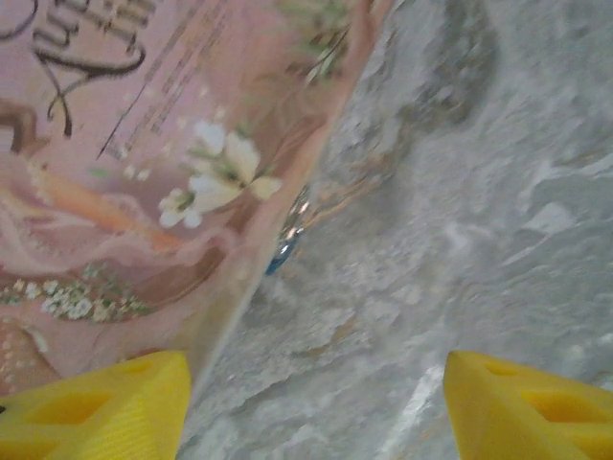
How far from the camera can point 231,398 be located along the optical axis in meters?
0.186

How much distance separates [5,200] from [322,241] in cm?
13.9

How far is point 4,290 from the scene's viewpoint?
10.0cm

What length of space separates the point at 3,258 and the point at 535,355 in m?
0.258

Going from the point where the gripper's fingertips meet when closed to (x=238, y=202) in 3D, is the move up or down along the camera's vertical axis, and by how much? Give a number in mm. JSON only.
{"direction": "up", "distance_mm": 44}

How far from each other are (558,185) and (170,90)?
0.242m

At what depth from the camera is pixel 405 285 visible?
0.213 metres

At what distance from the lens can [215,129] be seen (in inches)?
4.66

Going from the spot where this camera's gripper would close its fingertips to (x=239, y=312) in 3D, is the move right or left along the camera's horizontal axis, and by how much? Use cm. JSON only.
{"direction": "left", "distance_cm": 2.4}

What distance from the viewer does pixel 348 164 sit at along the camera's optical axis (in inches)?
8.54

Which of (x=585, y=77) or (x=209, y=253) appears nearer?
(x=209, y=253)

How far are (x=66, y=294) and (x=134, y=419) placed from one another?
5.3 centimetres

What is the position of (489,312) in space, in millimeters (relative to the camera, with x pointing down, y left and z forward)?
(48, -105, 220)

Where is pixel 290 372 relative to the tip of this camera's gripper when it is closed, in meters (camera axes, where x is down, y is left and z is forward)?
(0.038, 0.012, 0.100)

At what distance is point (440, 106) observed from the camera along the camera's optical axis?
0.771 feet

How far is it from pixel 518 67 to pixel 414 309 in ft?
0.589

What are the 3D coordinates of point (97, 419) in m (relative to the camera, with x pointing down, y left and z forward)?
(0.031, 0.035, 0.061)

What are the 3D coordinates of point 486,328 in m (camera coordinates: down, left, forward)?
(0.057, -0.102, 0.218)

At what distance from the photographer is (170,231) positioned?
0.364 ft

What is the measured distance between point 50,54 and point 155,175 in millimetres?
49

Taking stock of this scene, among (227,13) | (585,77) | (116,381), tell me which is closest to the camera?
(116,381)

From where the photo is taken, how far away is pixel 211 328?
0.109m

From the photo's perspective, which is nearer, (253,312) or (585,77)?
(253,312)

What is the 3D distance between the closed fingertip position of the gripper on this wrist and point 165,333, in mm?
45

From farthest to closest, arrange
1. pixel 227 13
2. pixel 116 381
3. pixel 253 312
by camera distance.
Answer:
pixel 253 312 > pixel 227 13 > pixel 116 381

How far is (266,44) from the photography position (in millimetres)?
126

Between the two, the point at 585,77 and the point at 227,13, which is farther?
the point at 585,77
